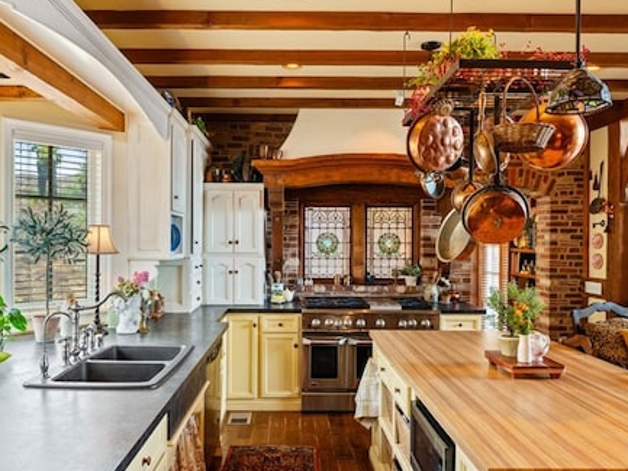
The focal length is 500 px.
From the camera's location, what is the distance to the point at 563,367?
2329 mm

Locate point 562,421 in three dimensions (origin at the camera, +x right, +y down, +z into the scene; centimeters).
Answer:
(86, 65, 174)

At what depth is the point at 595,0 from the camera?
290 cm

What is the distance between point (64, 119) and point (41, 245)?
1.10 meters

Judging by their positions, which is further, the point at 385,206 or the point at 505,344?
the point at 385,206

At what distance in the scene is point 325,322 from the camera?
4.56 m

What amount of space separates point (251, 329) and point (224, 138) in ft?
7.05

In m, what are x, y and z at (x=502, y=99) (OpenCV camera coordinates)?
(0.75, -0.54, 2.02)

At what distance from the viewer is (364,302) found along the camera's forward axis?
16.4 ft

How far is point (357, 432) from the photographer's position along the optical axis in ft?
13.3

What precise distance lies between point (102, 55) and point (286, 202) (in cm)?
315

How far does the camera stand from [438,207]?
5555mm

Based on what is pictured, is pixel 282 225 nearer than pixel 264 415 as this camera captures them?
No

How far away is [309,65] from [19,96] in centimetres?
194

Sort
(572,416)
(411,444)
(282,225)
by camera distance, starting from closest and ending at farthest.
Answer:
(572,416), (411,444), (282,225)

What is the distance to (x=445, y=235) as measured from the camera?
2.79m

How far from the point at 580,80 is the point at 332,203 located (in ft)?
13.0

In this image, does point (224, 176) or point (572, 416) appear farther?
point (224, 176)

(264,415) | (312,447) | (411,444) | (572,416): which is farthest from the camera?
(264,415)

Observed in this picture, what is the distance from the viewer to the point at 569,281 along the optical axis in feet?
17.3

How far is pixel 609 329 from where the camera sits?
166 inches

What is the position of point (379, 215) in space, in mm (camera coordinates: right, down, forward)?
(725, -224, 5570)

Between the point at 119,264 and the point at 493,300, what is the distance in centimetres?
262
